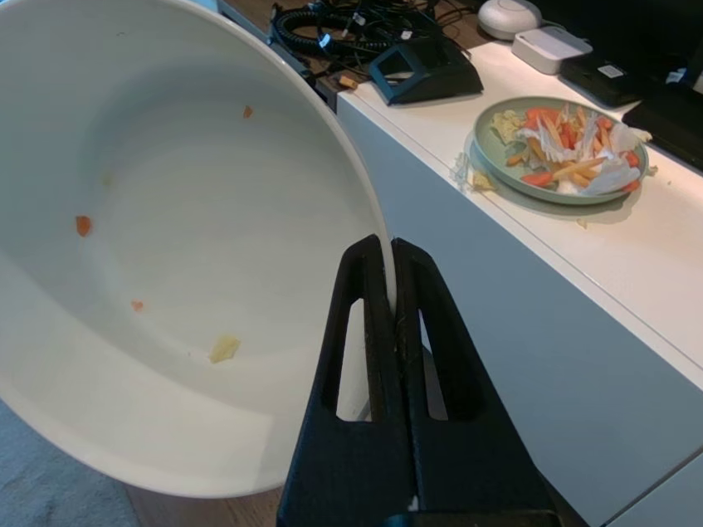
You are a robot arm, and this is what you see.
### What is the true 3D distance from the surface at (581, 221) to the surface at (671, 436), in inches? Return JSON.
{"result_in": 9}

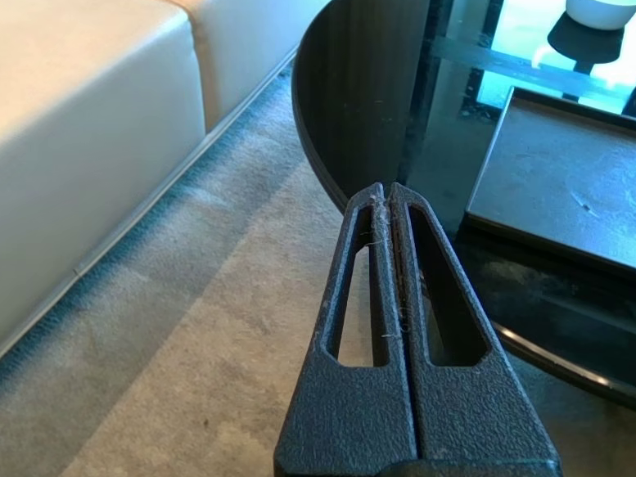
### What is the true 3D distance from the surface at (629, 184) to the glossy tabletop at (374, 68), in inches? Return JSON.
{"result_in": 13}

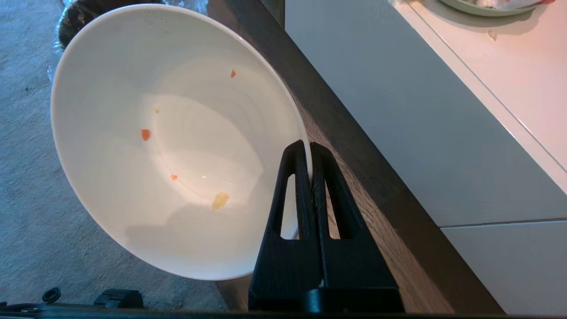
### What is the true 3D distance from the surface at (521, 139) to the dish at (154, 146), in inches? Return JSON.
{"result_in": 15}

